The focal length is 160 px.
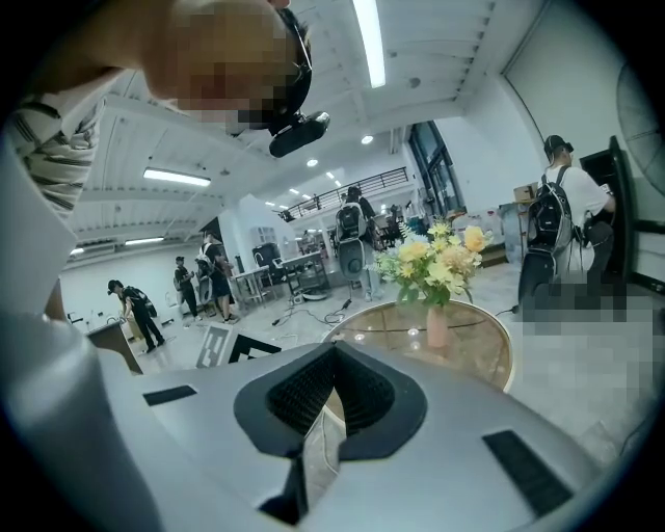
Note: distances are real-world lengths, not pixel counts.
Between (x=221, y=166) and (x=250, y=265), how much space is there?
227.6cm

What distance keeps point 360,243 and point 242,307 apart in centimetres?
305.6

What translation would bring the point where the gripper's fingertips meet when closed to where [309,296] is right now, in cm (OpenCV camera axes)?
(-38.3, 45.2, 237.5)

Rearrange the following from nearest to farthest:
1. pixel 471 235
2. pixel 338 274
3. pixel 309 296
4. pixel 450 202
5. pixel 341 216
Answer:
pixel 471 235 → pixel 341 216 → pixel 309 296 → pixel 338 274 → pixel 450 202

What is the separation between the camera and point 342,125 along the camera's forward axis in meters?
2.23

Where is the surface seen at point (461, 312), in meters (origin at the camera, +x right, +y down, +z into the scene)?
(0.470, 0.172, 0.468)

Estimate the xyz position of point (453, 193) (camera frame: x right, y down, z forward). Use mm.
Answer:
(3553, -2119, 3749)

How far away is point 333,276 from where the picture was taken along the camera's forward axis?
3.02 metres

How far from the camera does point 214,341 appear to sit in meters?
0.14

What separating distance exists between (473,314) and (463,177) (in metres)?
3.95

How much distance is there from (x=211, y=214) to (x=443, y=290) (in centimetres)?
518.9

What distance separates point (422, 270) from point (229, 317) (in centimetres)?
346.8

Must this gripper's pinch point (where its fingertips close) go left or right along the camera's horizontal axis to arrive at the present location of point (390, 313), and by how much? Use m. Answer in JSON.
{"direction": "right", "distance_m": 0.271}

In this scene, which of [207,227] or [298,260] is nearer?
[298,260]

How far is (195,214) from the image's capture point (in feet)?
11.47

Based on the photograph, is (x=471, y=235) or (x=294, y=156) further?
(x=294, y=156)

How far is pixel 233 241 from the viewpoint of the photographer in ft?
12.22

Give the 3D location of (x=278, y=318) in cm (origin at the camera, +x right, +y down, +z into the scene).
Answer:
(-78.1, 76.5, 212.9)

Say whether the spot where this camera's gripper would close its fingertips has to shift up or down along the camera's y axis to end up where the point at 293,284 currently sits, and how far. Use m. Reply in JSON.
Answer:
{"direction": "down", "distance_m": 0.355}

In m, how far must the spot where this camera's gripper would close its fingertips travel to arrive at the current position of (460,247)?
0.31

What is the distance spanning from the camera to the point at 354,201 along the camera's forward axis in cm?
168.2

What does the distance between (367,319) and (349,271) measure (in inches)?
43.26

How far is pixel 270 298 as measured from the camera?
3.47 m

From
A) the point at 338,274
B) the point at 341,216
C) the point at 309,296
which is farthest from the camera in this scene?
the point at 338,274

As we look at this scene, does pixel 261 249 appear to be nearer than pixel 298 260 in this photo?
No

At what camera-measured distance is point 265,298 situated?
3.46 m

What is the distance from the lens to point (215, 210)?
357.4 cm
